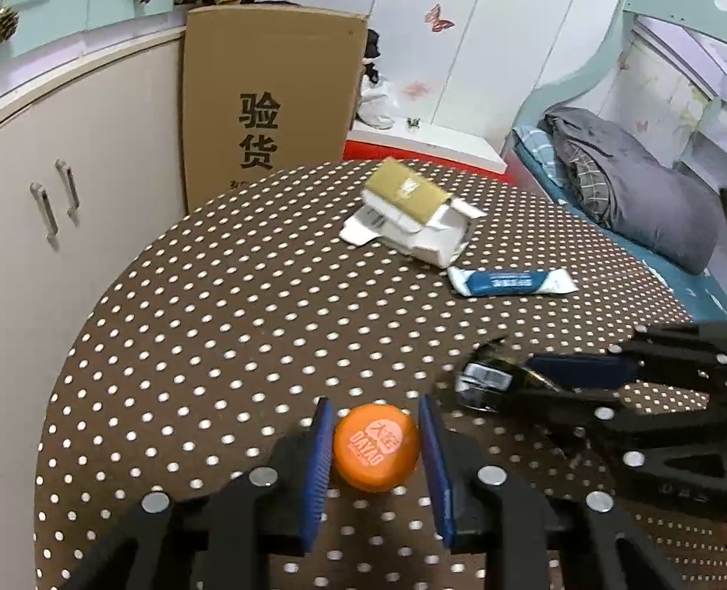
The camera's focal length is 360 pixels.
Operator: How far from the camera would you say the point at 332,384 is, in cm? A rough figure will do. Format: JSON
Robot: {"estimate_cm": 16}
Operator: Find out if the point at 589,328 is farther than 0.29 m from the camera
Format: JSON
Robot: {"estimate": false}
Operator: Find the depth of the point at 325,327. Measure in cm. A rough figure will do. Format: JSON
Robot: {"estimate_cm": 18}
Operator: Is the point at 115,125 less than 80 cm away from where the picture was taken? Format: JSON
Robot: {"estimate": true}
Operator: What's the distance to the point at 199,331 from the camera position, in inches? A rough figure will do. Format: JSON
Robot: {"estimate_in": 6}
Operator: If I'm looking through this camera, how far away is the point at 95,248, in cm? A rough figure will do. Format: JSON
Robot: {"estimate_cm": 55}
